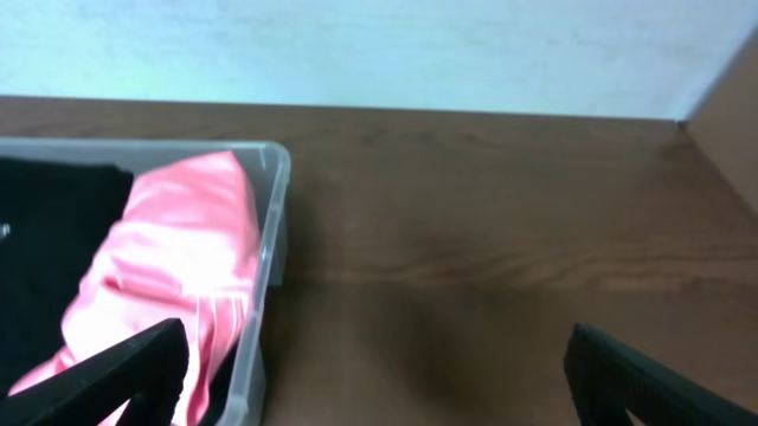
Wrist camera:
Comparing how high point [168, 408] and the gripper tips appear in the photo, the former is lower.
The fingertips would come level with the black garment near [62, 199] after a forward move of 21 centimetres.
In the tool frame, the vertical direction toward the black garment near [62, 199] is down.
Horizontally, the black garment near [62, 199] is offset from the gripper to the left.
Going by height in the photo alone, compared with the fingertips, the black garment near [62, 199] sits higher.
